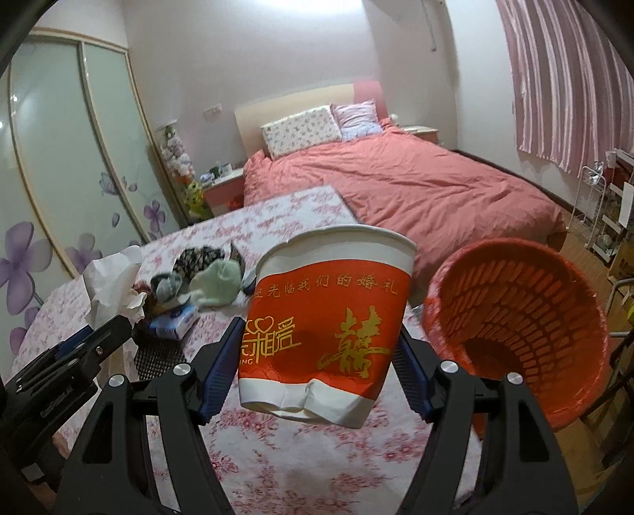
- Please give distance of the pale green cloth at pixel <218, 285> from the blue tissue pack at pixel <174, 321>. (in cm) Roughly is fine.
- around 7 cm
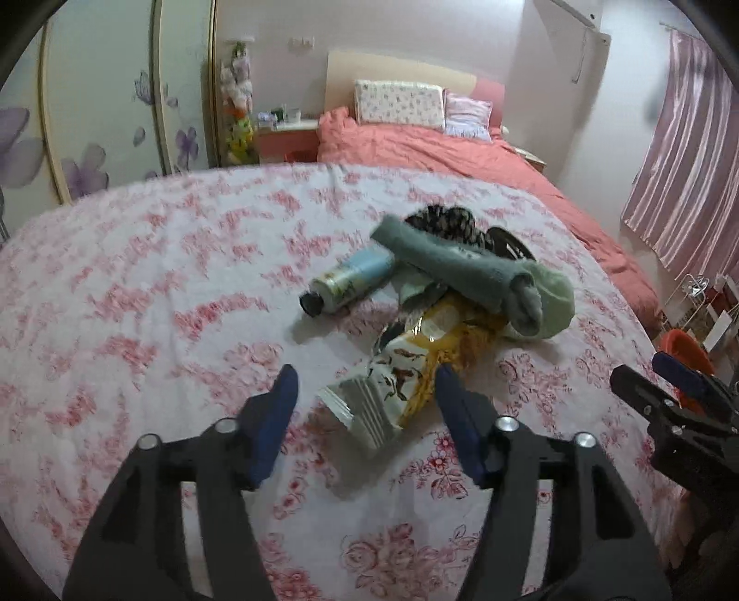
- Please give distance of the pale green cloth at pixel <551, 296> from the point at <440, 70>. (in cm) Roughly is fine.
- around 227 cm
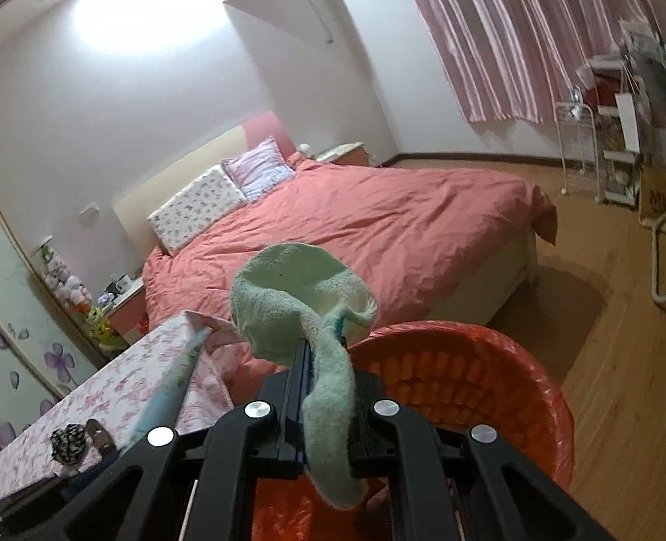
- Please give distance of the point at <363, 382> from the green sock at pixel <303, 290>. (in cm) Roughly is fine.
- around 5 cm
